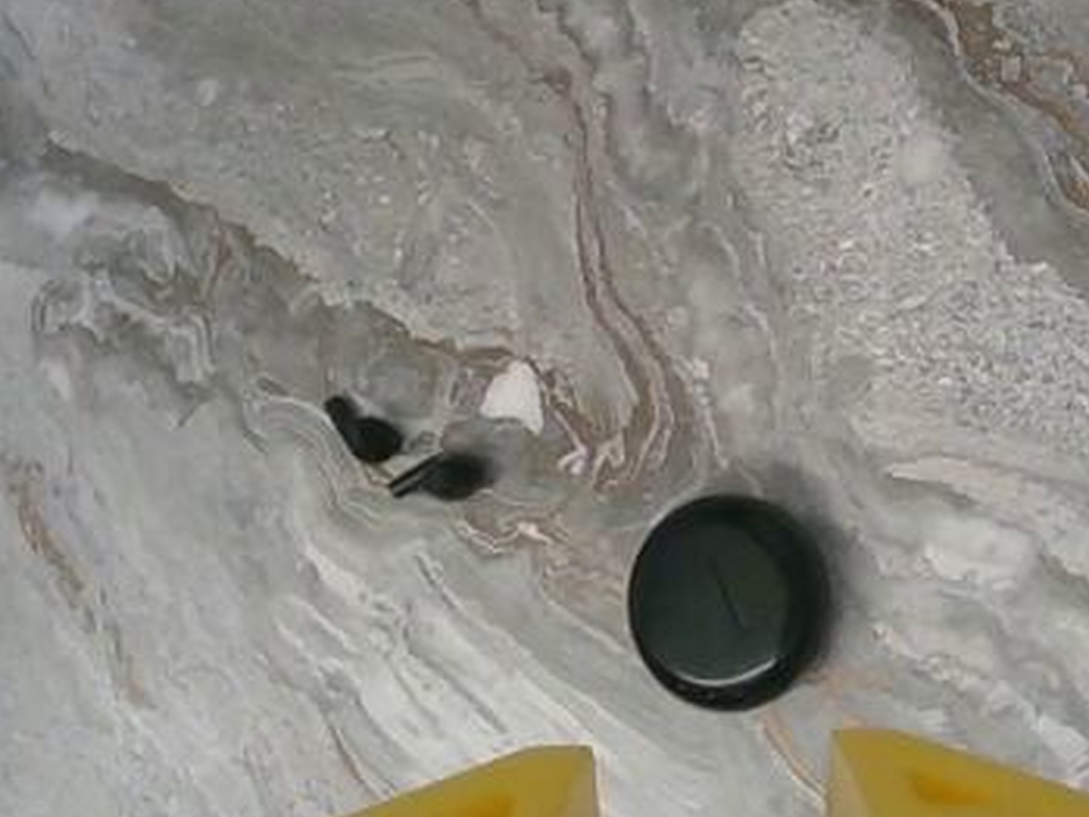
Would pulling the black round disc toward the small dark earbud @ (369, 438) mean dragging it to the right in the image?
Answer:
no
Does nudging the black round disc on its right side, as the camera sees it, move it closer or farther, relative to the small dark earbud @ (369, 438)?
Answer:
closer
